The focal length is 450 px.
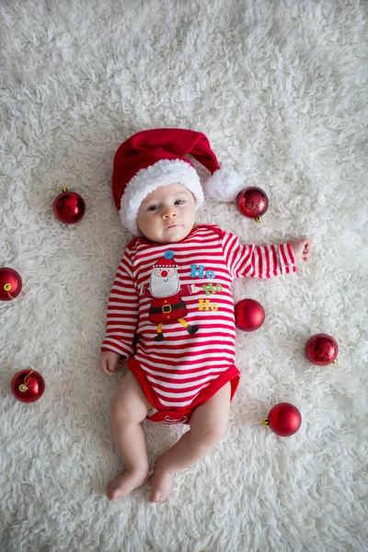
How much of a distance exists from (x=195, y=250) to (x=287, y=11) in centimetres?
78

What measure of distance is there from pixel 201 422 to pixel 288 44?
1111 millimetres

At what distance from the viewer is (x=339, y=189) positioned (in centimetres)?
134

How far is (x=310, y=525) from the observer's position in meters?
1.21

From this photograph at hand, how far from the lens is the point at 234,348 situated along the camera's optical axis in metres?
1.22

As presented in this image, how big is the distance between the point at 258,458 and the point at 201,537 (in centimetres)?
25

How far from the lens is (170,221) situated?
1.19 metres

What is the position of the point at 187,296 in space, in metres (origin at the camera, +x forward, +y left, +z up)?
(1.18, -0.01, -0.05)

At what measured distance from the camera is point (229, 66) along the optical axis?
1.35 meters

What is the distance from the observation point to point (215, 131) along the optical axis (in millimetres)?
1345

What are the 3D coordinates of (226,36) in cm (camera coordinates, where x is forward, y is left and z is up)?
(135, -13, 71)

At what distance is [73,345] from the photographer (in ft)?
4.23

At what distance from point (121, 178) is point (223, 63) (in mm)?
480

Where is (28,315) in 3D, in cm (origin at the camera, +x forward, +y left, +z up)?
(130, 45, -11)

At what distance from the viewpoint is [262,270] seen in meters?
1.27

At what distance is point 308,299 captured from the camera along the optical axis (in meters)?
1.31

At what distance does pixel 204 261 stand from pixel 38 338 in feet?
1.72

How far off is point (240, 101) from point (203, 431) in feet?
3.09
